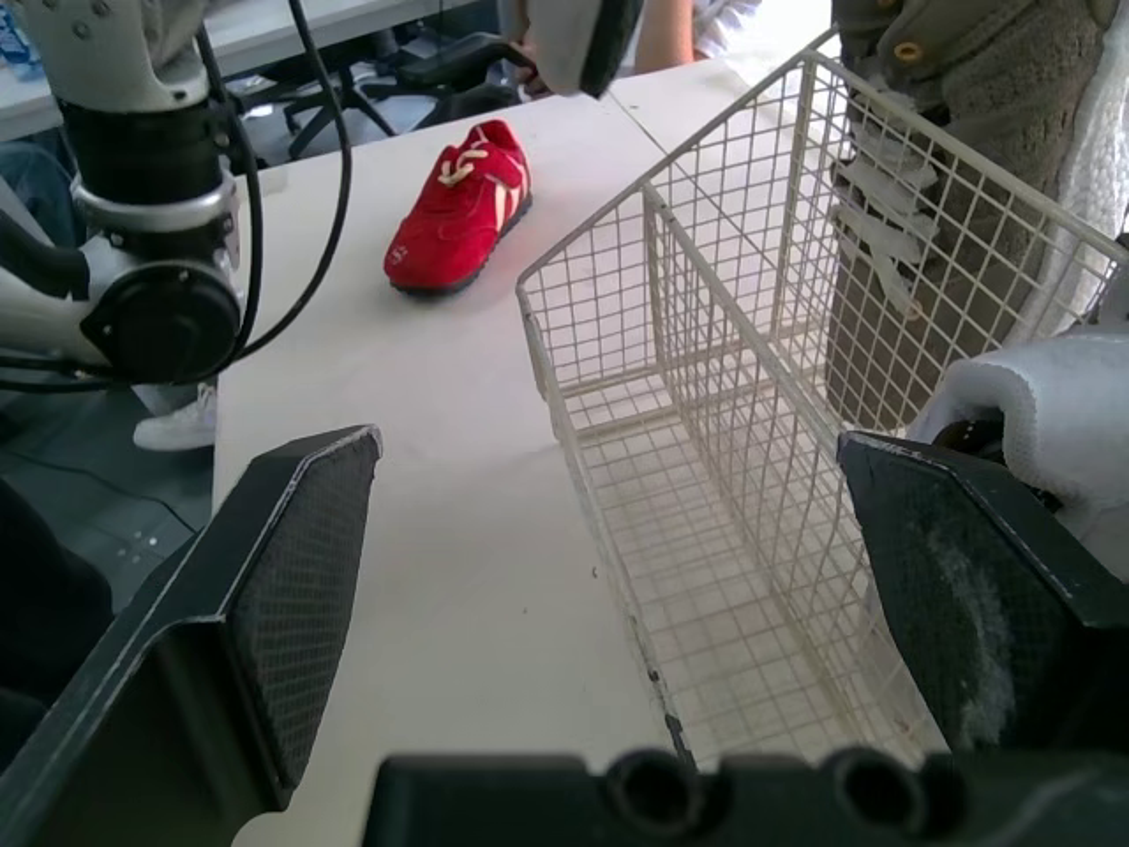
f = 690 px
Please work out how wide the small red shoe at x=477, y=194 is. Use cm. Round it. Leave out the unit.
7
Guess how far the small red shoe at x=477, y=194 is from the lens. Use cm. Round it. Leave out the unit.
50
